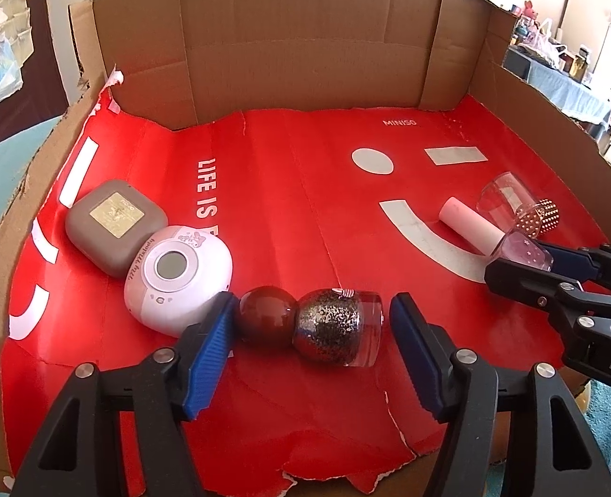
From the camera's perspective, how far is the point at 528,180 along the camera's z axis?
7.77 inches

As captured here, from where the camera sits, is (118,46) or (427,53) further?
(427,53)

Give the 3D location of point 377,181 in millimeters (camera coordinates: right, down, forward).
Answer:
(48, -45, 188)

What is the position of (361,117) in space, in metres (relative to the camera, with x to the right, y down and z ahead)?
(0.050, -0.117, 0.239)

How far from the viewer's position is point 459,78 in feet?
0.76

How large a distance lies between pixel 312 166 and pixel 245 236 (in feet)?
0.23

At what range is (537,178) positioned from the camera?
190 millimetres

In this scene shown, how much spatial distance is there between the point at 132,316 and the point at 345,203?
13.3 cm

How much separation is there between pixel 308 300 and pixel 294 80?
7.45 inches

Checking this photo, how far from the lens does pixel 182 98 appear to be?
7.76 inches

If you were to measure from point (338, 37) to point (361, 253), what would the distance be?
0.17 metres

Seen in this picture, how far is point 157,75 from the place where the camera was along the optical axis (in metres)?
0.17

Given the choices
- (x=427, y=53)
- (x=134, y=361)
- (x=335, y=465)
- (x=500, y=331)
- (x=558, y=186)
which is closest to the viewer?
(x=335, y=465)

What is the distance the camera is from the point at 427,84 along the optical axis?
0.23 metres

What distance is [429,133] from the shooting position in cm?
23.6

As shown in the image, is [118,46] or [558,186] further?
[558,186]

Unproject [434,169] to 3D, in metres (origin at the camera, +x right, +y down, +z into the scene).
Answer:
(0.101, -0.060, 0.205)

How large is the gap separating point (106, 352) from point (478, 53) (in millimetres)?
379

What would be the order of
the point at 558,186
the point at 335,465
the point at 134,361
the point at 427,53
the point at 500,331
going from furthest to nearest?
the point at 427,53
the point at 558,186
the point at 500,331
the point at 134,361
the point at 335,465

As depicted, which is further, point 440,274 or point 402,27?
point 402,27

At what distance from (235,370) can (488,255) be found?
0.15 metres

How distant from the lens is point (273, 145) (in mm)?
198

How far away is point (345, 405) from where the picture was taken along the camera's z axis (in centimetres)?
10.6
